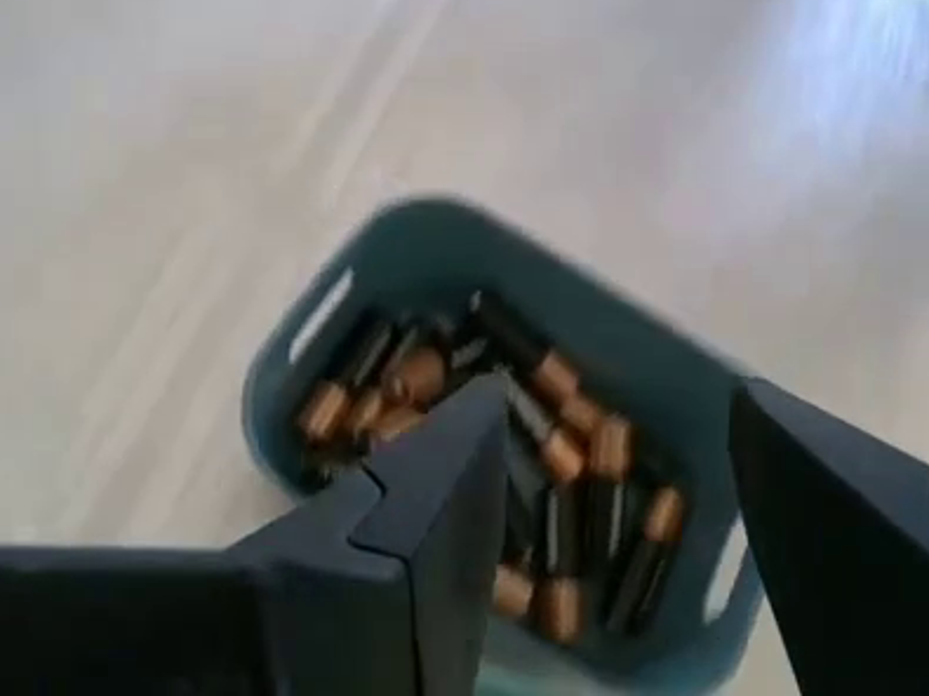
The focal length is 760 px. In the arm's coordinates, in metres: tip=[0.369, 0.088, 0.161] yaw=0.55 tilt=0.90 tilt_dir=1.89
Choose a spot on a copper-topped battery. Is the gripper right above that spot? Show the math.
Copper-topped battery: pixel (539, 365)
Spot straight below the gripper: (425, 579)
Gap right in the picture: about 0.032 m
Gap up in the picture: about 0.067 m
Picture right, in the arm's axes = (cos(yaw), sin(yaw)) = (cos(0.55), sin(0.55)) = (0.853, 0.523)
Picture up, in the arm's axes = (-sin(yaw), cos(yaw)) = (-0.523, 0.853)
Move = gap right * picture right + gap up * picture up = 0.032 * (0.853, 0.523) + 0.067 * (-0.523, 0.853) = (-0.008, 0.074) m
New position = tip + move = (0.369, 0.088) + (-0.008, 0.074) = (0.361, 0.162) m
Length of the move = sqrt((-0.008)^2 + 0.074^2) = 0.074 m
Lined up (within 0.02 m)? 0.074 >= 0.02, so no
